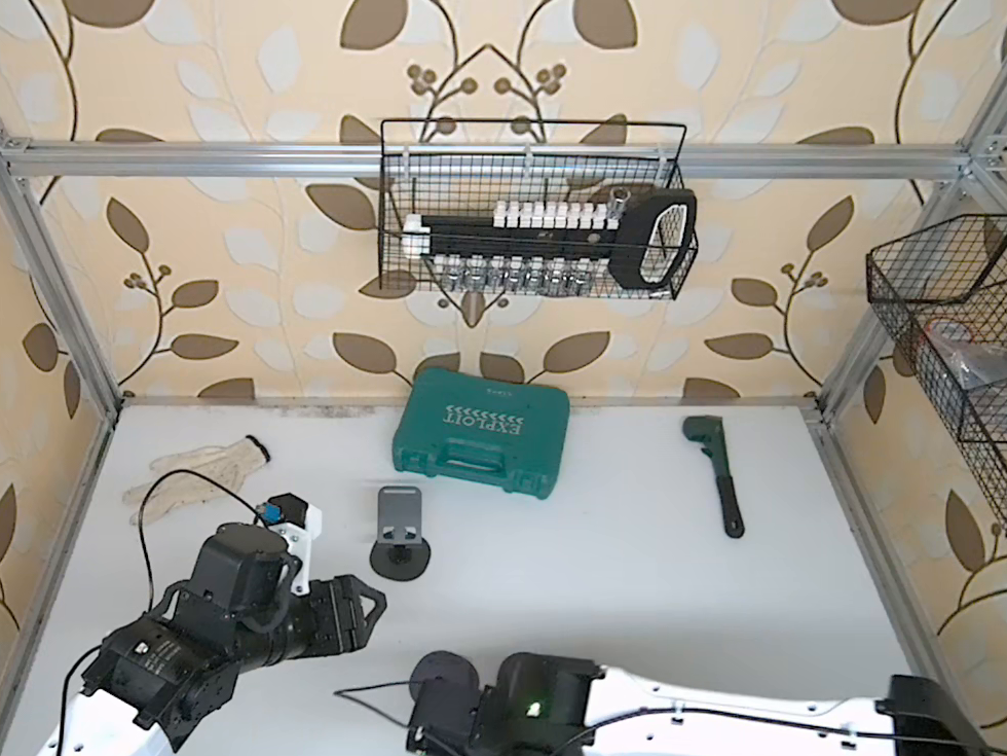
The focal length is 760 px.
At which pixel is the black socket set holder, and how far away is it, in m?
(541, 246), 0.850 m
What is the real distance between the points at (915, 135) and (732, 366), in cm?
38.9
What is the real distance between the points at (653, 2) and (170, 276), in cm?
70.4
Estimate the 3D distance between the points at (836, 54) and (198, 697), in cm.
93.9
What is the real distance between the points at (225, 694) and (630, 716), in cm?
28.5
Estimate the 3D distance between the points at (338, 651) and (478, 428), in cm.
55.1
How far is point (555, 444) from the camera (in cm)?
113.6
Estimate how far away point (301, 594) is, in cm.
66.9
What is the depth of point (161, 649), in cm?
52.1
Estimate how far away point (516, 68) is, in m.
0.863
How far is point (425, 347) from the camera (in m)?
1.184
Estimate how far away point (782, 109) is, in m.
0.902
